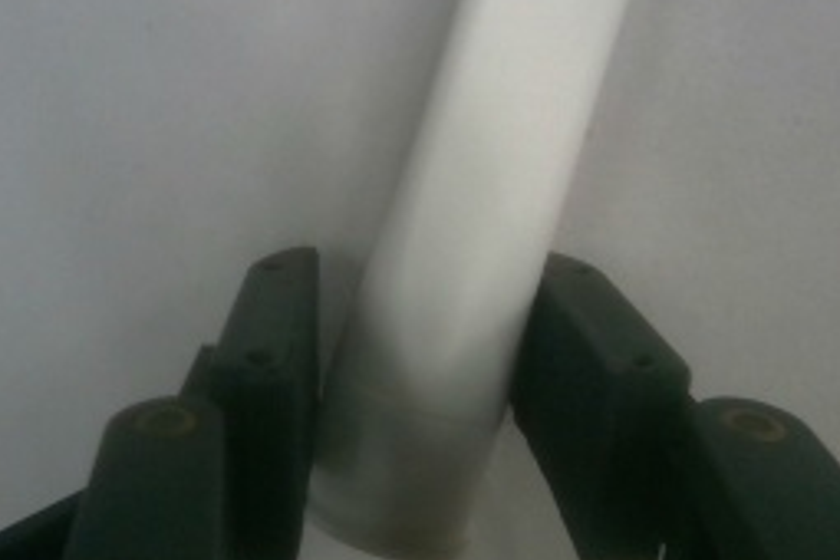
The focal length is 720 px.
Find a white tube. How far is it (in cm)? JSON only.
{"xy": [426, 354], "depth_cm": 8.0}
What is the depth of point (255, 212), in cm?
11.2
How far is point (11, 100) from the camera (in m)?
0.111
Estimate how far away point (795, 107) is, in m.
0.109
